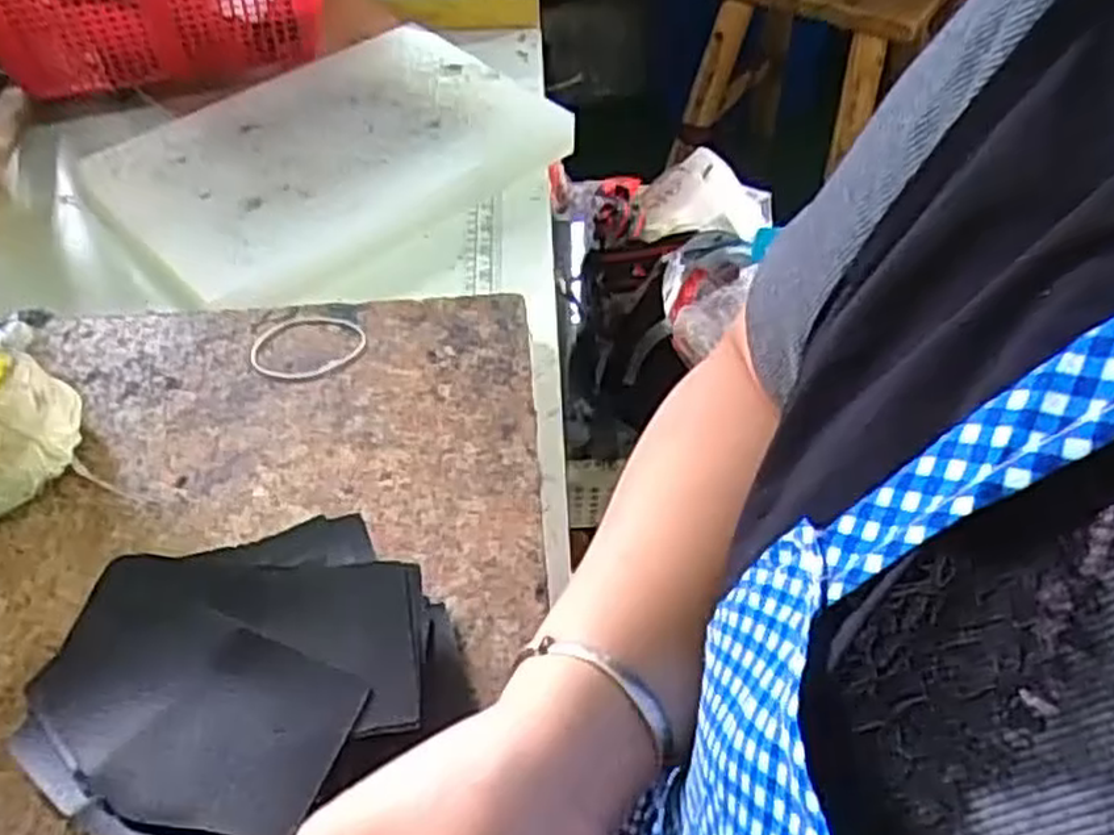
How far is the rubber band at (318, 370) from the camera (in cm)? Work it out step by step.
Opposite edges: (248, 361), (367, 334)
True size ≈ 7.0 cm
Size in the image = √((367 − 248)² + (361 − 334)²) = 122 px
Focal length ≈ 940 px
Depth = focal length × true size ÷ size in the image = 940 × 7.0 ÷ 122 = 53.9 cm
